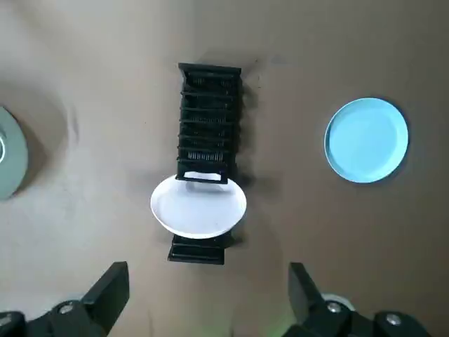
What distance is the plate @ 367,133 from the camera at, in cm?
Roughly 59.9 cm.
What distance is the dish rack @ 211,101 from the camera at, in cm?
Roughly 56.5 cm.
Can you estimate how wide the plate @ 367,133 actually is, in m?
roughly 0.182 m
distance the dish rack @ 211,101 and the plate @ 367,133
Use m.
Estimated: 0.350 m.
